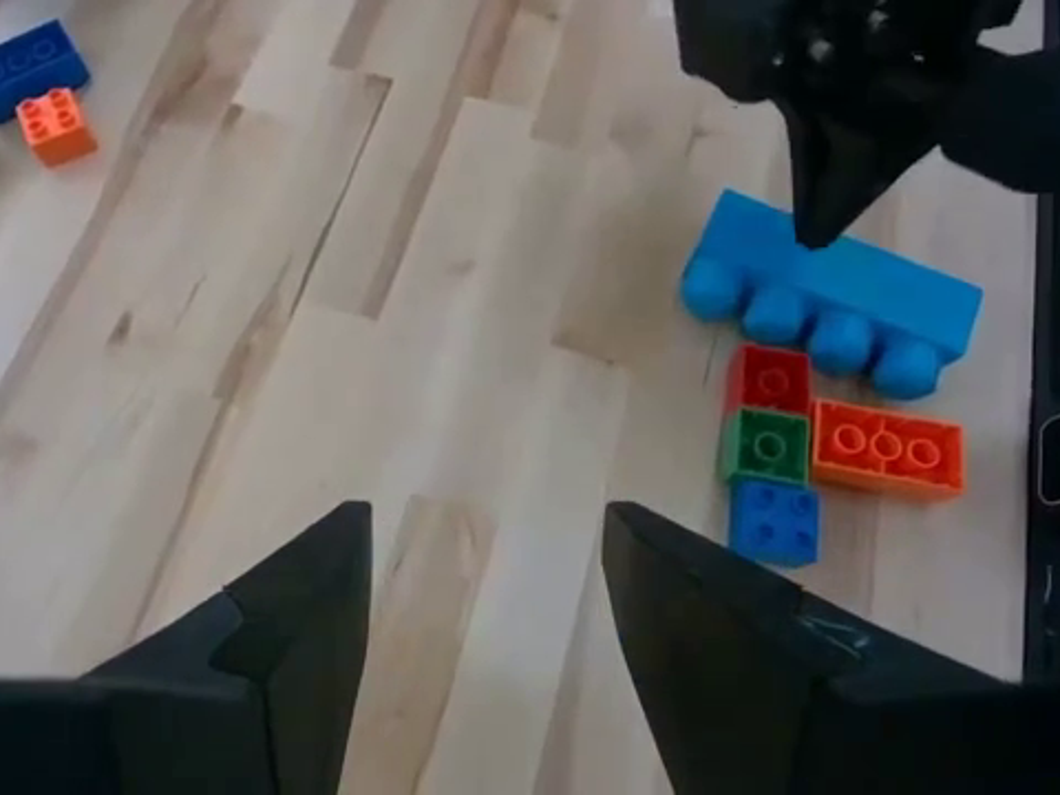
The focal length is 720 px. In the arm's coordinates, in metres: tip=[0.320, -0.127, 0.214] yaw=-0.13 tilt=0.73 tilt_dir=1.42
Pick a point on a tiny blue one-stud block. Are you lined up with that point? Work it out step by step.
Tiny blue one-stud block: at (776, 509)
Where the gripper would land if lowered vertically: (443, 634)
Gap right in the image ~ 0.144 m
Gap up in the image ~ 0.049 m
Image right, in the arm's axes = (cos(yaw), sin(yaw)) = (cos(-0.13), sin(-0.13)) = (0.992, -0.130)
Image up, in the arm's axes = (-sin(yaw), cos(yaw)) = (0.130, 0.992)
Move = gap right * image right + gap up * image up = 0.144 * (0.992, -0.130) + 0.049 * (0.130, 0.992) = (0.149, 0.030) m
New position = tip + move = (0.320, -0.127) + (0.149, 0.030) = (0.469, -0.097) m
Length of the move = sqrt(0.149**2 + 0.030**2) = 0.152 m
Lined up (within 0.02 m)? 0.152 >= 0.02, so no
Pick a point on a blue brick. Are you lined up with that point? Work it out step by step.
Blue brick: at (34, 65)
Where the gripper would land if lowered vertically: (443, 634)
Gap right in the image ~ -0.235 m
Gap up in the image ~ 0.314 m
Image right, in the arm's axes = (cos(yaw), sin(yaw)) = (cos(-0.13), sin(-0.13)) = (0.992, -0.130)
Image up, in the arm's axes = (-sin(yaw), cos(yaw)) = (0.130, 0.992)
Move = gap right * image right + gap up * image up = -0.235 * (0.992, -0.130) + 0.314 * (0.130, 0.992) = (-0.192, 0.342) m
New position = tip + move = (0.320, -0.127) + (-0.192, 0.342) = (0.128, 0.215) m
Length of the move = sqrt((-0.192)**2 + 0.342**2) = 0.392 m
Lined up (within 0.02 m)? 0.392 >= 0.02, so no
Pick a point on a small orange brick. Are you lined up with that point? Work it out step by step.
Small orange brick: at (58, 135)
Where the gripper would land if lowered vertically: (443, 634)
Gap right in the image ~ -0.211 m
Gap up in the image ~ 0.264 m
Image right, in the arm's axes = (cos(yaw), sin(yaw)) = (cos(-0.13), sin(-0.13)) = (0.992, -0.130)
Image up, in the arm's axes = (-sin(yaw), cos(yaw)) = (0.130, 0.992)
Move = gap right * image right + gap up * image up = -0.211 * (0.992, -0.130) + 0.264 * (0.130, 0.992) = (-0.175, 0.289) m
New position = tip + move = (0.320, -0.127) + (-0.175, 0.289) = (0.145, 0.162) m
Length of the move = sqrt((-0.175)**2 + 0.289**2) = 0.338 m
Lined up (within 0.02 m)? 0.338 >= 0.02, so no
